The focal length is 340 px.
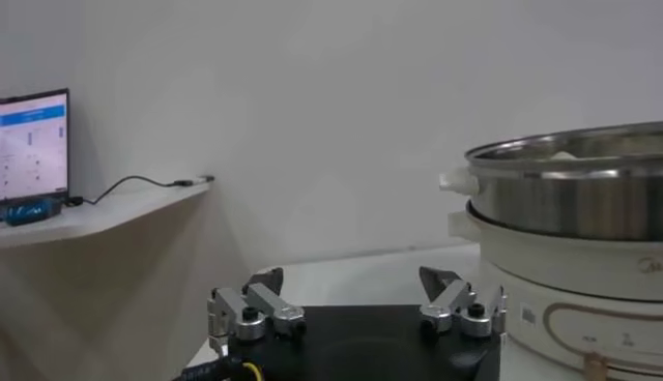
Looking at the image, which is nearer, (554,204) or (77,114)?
(554,204)

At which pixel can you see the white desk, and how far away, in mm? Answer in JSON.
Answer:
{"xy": [363, 271], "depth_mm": 659}

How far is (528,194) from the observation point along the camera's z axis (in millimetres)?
331

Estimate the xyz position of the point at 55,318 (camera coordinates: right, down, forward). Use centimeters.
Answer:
(-73.2, 32.6, 88.2)

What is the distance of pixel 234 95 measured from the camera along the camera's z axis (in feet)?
2.36

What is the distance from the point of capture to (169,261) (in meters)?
0.81

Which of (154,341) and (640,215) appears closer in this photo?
(640,215)

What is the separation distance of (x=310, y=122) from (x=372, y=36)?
208mm

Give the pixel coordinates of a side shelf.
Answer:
[104, 213]

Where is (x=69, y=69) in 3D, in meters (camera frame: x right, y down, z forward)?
(-0.595, -0.278, 0.756)

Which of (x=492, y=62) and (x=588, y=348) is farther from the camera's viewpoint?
(x=492, y=62)

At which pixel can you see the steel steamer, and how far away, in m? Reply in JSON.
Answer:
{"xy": [570, 196], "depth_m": 0.301}

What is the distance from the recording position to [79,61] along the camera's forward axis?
0.75 metres

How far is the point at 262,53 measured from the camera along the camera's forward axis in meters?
0.70

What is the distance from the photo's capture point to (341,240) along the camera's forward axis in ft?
2.45

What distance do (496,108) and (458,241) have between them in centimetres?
27.9

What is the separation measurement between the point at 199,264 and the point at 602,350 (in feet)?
2.46

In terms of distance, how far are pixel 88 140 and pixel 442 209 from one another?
81.5 cm

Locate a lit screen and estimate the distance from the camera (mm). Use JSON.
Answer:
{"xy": [32, 140], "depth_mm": 741}

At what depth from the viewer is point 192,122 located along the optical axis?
2.435ft

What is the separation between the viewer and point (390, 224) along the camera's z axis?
729mm
